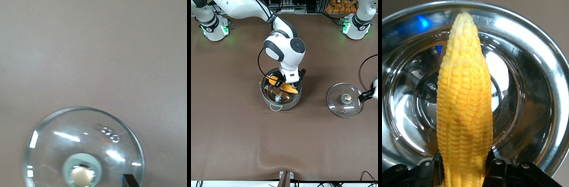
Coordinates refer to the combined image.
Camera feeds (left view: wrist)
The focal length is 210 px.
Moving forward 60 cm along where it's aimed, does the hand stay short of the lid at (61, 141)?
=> no
